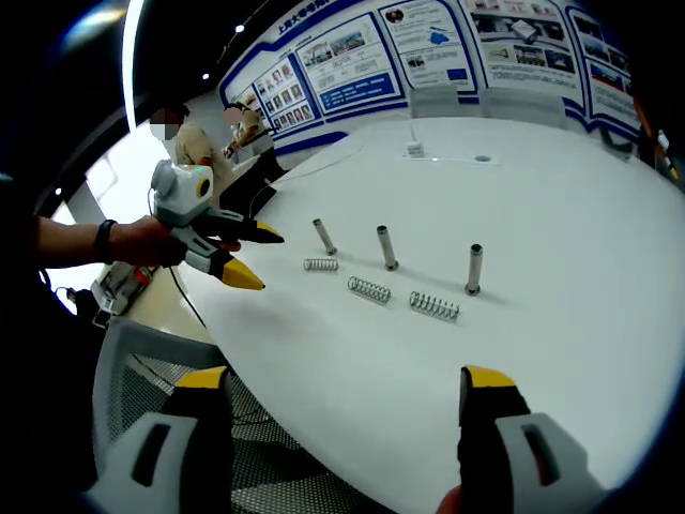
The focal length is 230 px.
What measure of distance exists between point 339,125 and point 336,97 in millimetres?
398

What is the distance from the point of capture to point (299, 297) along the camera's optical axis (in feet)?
0.954

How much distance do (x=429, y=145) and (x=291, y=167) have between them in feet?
12.011

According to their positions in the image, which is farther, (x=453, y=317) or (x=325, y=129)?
(x=325, y=129)

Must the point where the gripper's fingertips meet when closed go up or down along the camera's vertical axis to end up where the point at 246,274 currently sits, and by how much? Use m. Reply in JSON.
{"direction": "up", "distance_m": 0.052}

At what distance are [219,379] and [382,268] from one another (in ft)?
0.734

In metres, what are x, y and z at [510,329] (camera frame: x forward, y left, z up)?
(0.164, -0.152, -0.060)

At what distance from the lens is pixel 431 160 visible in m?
0.476

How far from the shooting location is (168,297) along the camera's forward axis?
220.1 centimetres

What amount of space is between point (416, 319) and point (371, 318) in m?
0.047

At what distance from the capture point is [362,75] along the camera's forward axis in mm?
1777

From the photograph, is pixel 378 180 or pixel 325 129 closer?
pixel 378 180

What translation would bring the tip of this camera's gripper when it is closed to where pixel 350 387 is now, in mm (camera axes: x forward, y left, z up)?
(58, 1, -49)

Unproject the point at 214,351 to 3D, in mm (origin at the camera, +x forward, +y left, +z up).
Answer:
(272, 194, -127)

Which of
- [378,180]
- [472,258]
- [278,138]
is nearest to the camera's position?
[472,258]

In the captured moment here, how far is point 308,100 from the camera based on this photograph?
2.394 meters

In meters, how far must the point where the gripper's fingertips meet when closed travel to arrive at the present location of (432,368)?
0.088

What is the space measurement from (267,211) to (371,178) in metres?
0.292

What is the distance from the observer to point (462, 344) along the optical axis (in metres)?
0.175

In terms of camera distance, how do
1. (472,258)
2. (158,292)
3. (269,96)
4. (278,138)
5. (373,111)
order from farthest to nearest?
(278,138) → (269,96) → (158,292) → (373,111) → (472,258)

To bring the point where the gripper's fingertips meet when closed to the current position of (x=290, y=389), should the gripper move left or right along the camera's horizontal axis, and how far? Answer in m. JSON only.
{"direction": "left", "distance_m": 0.061}

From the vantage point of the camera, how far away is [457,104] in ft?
4.412

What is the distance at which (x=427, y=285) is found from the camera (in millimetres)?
236

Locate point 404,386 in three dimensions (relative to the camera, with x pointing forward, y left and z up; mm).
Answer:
(168, -49, -103)

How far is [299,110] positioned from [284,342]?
335.5cm

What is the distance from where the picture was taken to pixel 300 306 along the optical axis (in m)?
0.278

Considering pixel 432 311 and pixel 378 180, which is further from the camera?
pixel 378 180
